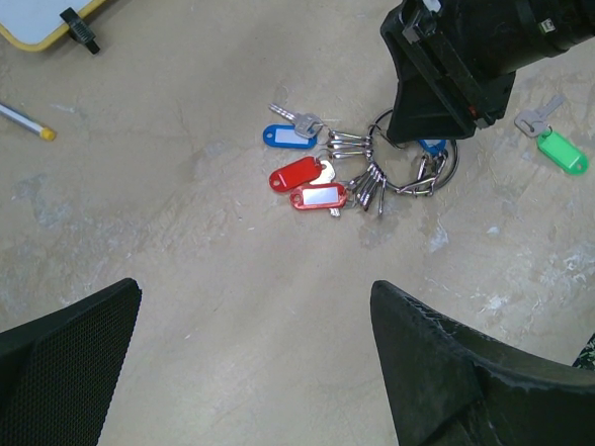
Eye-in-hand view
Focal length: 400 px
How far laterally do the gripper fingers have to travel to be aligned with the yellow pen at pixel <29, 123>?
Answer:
222 millimeters left.
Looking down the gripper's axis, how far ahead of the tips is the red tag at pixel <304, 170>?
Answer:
About 189 millimeters.
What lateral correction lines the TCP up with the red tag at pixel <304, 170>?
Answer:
34 millimeters right.
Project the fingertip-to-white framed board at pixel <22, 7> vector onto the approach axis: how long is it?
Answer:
About 301 millimeters.
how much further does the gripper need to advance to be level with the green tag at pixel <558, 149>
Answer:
About 196 millimeters.
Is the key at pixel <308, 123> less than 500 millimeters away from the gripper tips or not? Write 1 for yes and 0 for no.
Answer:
1
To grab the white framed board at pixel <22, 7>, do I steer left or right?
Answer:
Left.
